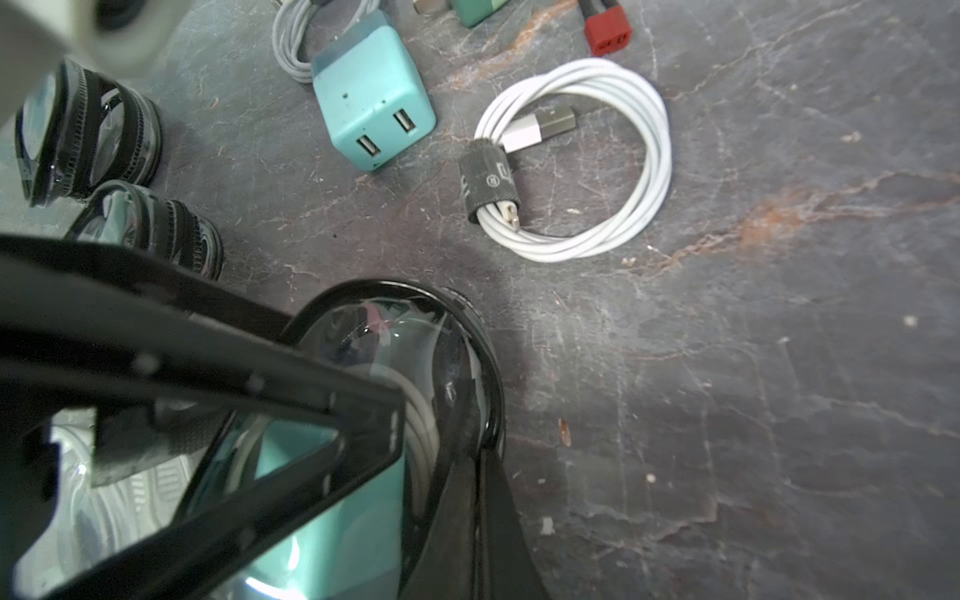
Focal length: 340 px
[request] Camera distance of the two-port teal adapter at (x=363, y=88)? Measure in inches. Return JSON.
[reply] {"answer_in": 5.1}
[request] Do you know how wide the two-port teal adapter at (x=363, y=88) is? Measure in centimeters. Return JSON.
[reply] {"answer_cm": 4.1}
